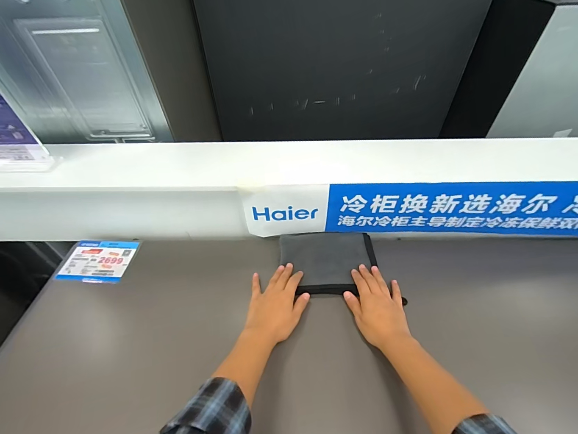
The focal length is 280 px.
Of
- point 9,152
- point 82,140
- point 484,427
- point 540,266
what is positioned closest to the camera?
point 484,427

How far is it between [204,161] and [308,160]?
0.803 ft

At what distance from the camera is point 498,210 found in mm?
536

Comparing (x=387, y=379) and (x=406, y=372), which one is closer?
(x=406, y=372)

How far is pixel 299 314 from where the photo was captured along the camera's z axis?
1.577ft

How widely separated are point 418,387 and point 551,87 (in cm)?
110.2

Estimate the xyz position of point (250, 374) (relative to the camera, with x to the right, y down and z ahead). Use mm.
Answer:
(-49, 203, 357)

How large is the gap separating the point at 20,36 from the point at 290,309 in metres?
0.706

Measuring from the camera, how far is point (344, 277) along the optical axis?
539 mm

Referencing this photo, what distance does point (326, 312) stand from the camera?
49.6 cm

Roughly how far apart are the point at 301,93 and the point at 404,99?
13.36 inches

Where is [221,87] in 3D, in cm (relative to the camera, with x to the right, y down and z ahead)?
(-21.8, -42.2, 90.2)

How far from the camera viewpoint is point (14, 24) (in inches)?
19.75

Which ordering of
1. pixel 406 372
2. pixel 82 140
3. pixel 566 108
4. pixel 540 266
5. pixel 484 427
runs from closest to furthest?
1. pixel 484 427
2. pixel 406 372
3. pixel 82 140
4. pixel 540 266
5. pixel 566 108

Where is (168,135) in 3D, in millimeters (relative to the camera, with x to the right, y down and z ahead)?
(-288, -194, 663)

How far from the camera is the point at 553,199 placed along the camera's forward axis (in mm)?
513

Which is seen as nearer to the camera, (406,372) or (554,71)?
(406,372)

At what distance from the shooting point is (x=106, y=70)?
549 millimetres

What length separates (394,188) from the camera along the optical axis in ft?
1.649

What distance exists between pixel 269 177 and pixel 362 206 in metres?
0.188

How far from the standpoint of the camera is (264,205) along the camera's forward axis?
1.788 feet

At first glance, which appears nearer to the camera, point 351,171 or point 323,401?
point 323,401

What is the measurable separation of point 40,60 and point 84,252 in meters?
0.395
